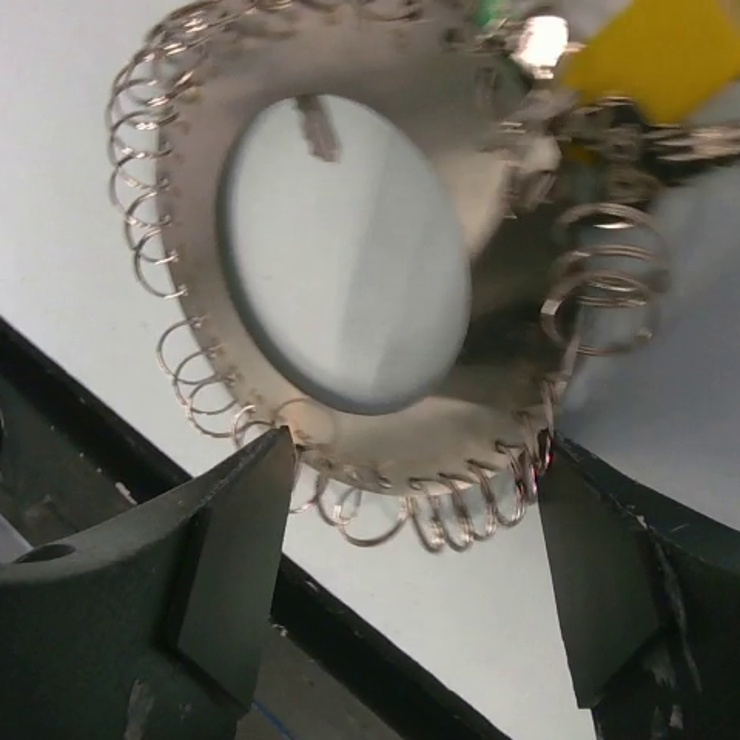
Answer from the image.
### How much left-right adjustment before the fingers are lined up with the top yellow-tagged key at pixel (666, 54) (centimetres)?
Close to 4.4 cm right.

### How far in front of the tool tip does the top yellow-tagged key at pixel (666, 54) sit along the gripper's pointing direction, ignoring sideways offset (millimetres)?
Something like 27 mm.

